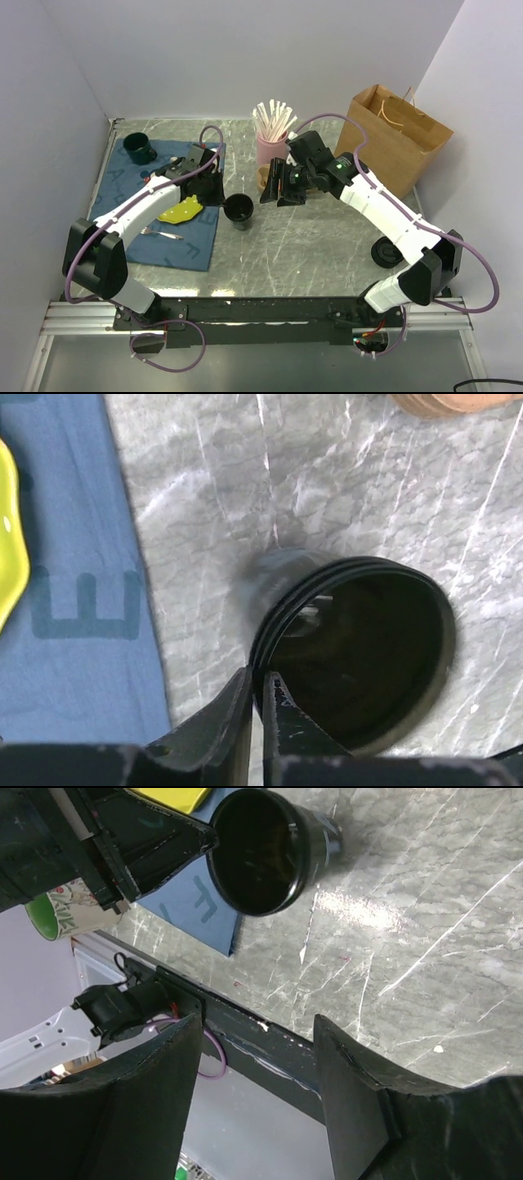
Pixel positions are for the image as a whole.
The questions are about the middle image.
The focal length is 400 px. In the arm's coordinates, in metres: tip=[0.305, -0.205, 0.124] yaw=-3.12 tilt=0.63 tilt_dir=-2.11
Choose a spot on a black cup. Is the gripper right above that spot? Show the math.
Black cup: pixel (369, 644)
Where the gripper would land: (202, 600)
Gap right in the image ≈ 0.067 m
Gap up in the image ≈ -0.006 m
Image right, in the arm's axes = (cos(yaw), sin(yaw)) = (cos(-3.12), sin(-3.12)) = (-1.000, -0.022)
Image up, in the arm's axes = (-sin(yaw), cos(yaw)) = (0.022, -1.000)
Move = gap right * image right + gap up * image up = 0.067 * (-1.000, -0.022) + (-0.006) * (0.022, -1.000) = (-0.067, 0.005) m
Target = tip + move = (0.305, -0.205) + (-0.067, 0.005) = (0.238, -0.200) m
Distance to move = sqrt((-0.067)^2 + 0.005^2) = 0.067 m
Lined up (within 0.02 m)? 0.067 >= 0.02, so no
